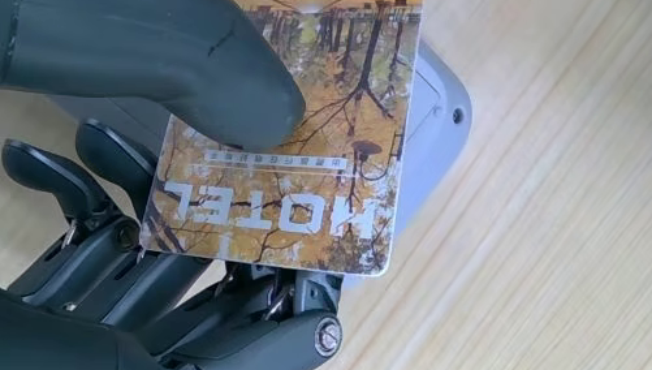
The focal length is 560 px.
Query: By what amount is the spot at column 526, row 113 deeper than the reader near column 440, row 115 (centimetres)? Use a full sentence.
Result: Relative to the reader near column 440, row 115, the spot at column 526, row 113 is further back by 3.4 cm.
